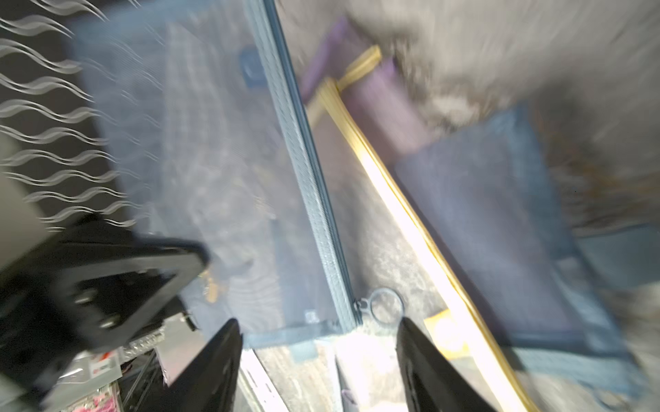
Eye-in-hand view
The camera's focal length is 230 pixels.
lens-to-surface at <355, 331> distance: 8.3 inches.
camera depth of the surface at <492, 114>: 5.2 inches.
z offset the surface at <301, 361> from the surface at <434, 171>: 4.4 inches.
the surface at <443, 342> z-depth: 6.2 inches.
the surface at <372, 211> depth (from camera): 7.4 inches.
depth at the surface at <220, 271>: 6.8 inches.
